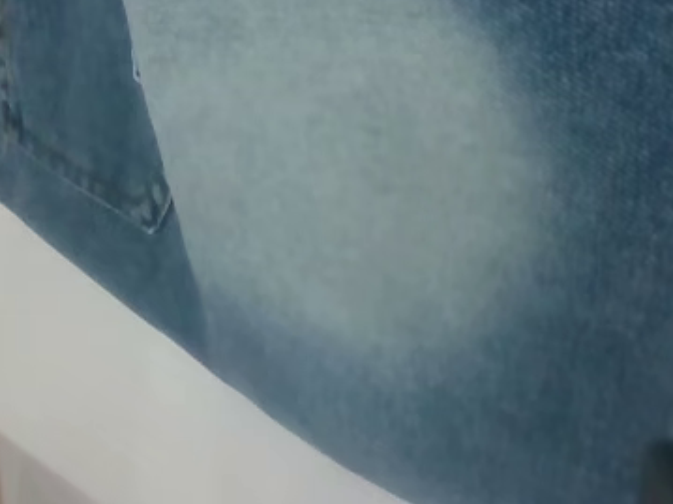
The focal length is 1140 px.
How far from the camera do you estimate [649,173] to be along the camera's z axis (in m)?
0.19

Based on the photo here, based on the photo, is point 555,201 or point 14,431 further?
point 14,431

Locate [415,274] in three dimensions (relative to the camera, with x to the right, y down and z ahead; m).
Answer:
(0.016, 0.004, 0.229)

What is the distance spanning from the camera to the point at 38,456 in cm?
45.6

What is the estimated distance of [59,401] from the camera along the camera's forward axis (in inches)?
16.91

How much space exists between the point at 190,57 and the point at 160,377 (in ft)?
0.43

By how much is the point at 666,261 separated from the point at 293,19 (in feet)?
0.31

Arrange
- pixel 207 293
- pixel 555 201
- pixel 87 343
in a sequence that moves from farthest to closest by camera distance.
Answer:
1. pixel 87 343
2. pixel 207 293
3. pixel 555 201

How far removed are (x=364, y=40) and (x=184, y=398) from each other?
0.16 m

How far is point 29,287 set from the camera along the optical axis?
434mm

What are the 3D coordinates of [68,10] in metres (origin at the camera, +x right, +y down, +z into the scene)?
(-0.081, -0.073, 0.339)

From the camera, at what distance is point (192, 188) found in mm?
279

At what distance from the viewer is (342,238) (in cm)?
24.3

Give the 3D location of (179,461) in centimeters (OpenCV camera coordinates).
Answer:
(-5.0, 6.6, 36.0)

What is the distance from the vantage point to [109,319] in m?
0.38

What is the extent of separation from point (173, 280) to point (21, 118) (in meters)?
0.10

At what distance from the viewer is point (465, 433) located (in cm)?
22.8

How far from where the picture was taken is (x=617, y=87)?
0.626 ft

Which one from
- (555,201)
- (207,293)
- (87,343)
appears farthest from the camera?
(87,343)

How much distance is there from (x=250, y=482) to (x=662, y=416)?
157 millimetres

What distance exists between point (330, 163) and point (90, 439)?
0.21 m

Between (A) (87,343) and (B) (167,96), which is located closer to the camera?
(B) (167,96)

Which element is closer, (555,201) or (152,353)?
(555,201)
